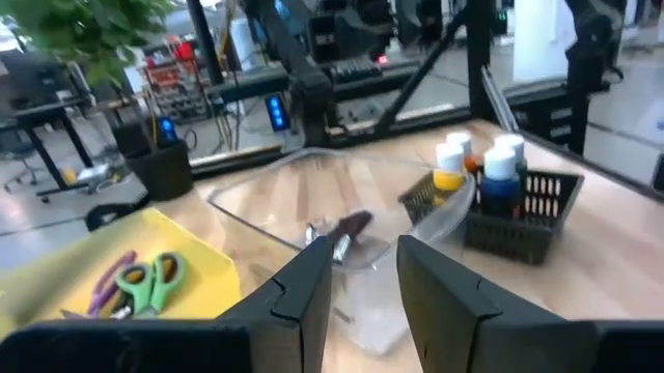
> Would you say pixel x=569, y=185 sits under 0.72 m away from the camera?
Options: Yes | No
Yes
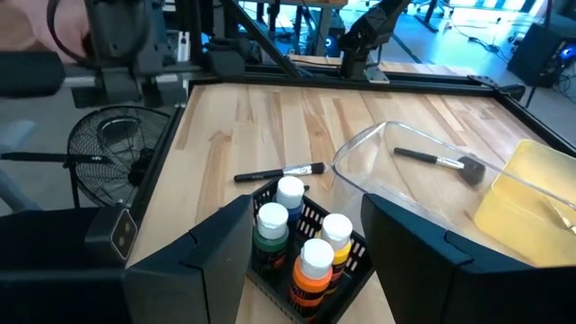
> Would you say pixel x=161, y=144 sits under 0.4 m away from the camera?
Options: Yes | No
No
